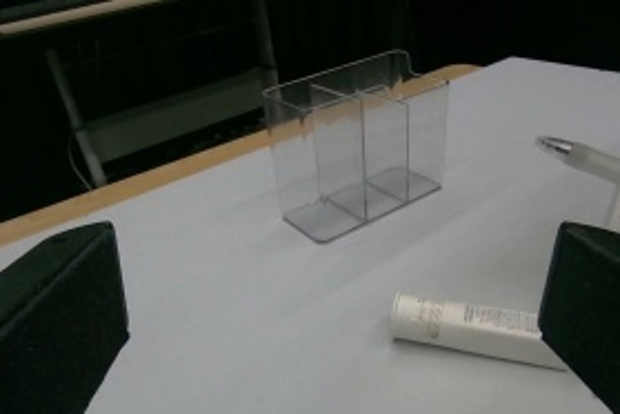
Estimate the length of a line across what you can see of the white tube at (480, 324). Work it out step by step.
Real span ≈ 2.3 cm
Endpoints: (476, 351), (484, 307)
Apparent span = √((484 − 476)² + (351 − 307)²) = 45 px
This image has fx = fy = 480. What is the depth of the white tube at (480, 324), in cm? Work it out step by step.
Distance = focal length × real span ÷ apparent span = 480 × 2.3 ÷ 45 = 24.5 cm
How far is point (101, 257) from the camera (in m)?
0.086
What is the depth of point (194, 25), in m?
1.981
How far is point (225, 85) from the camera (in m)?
1.823
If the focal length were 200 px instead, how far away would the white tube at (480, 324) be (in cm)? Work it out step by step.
Distance = focal length × real span ÷ apparent span = 200 × 2.3 ÷ 45 = 10.2 cm
